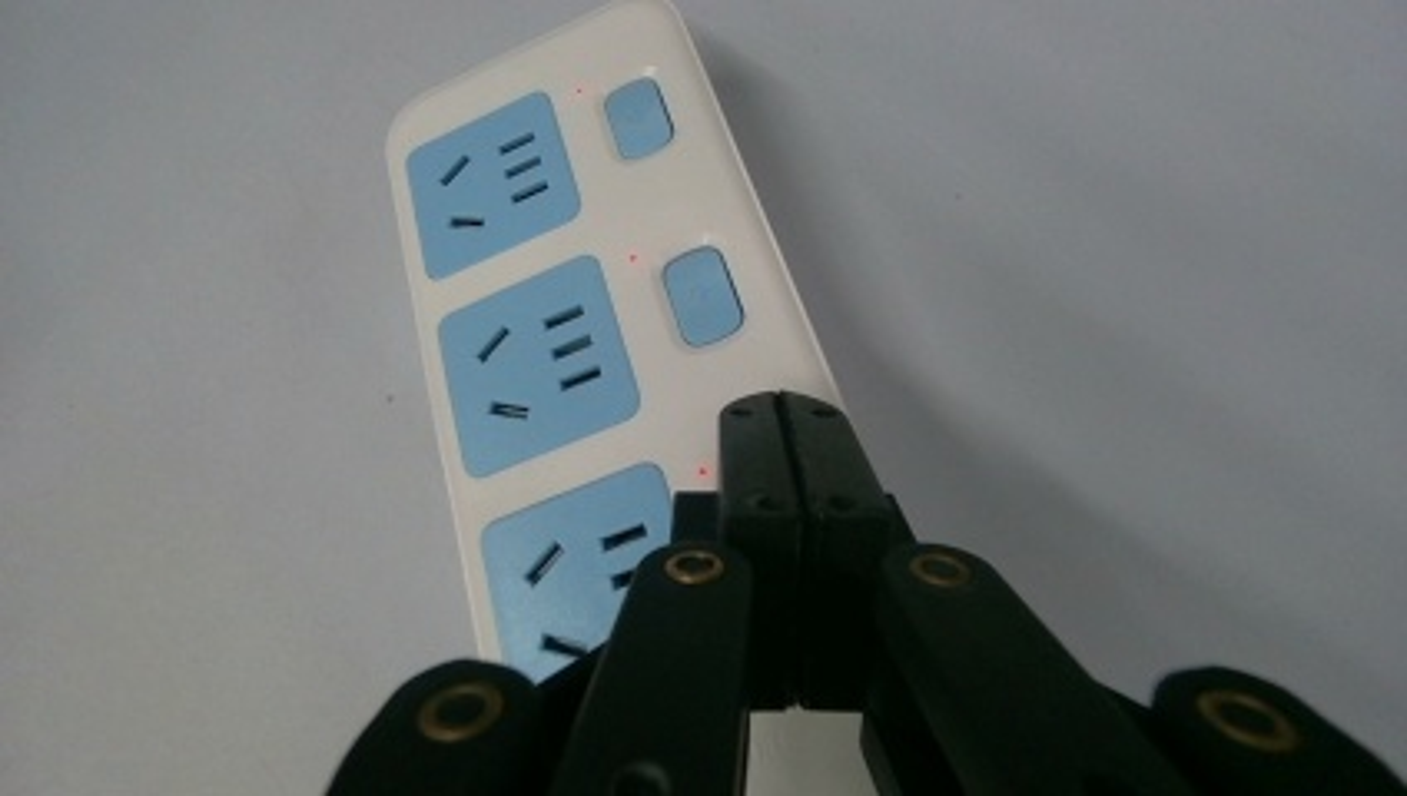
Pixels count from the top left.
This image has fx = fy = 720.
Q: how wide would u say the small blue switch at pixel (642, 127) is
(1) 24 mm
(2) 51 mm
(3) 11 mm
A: (3)
